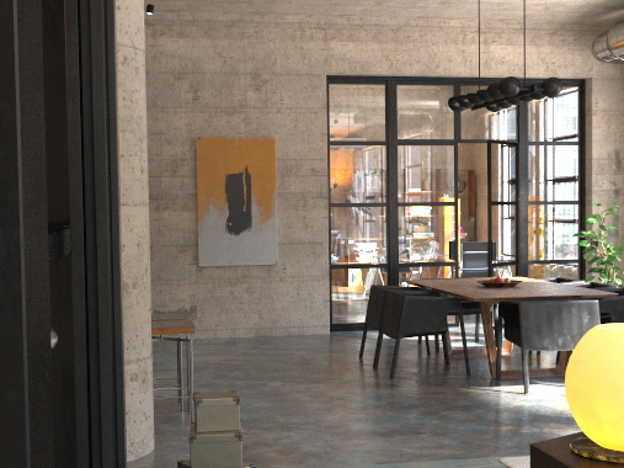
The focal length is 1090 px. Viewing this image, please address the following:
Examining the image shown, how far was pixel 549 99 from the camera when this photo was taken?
13796mm

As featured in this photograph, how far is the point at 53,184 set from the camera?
2.18 metres

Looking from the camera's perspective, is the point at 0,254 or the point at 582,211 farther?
the point at 582,211

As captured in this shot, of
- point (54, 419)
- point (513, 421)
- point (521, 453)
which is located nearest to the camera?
point (54, 419)

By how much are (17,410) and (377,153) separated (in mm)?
13255

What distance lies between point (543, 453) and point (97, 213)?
2.72m

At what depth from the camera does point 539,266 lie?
13.8 m

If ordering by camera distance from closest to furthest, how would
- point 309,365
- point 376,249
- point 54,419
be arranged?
point 54,419 → point 309,365 → point 376,249

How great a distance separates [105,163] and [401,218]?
12.4 metres

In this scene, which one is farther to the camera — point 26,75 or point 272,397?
point 272,397

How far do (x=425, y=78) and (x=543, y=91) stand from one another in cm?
411

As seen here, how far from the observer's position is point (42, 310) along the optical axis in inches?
12.6

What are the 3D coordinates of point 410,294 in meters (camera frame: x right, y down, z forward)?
(0.94, 0.58, 10.31)

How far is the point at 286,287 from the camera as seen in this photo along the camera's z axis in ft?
42.9

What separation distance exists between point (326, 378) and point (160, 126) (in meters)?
4.41

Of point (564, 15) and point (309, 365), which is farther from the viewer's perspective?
point (564, 15)

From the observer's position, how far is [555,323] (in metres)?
8.81

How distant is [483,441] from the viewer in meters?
6.97

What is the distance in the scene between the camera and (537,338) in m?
8.76

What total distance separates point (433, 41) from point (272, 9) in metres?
2.06

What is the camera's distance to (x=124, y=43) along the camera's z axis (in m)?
6.64

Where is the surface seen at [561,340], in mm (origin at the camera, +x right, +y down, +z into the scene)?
(2041, 869, 8795)

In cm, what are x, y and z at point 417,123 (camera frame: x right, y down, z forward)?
(132, -136, 1353)
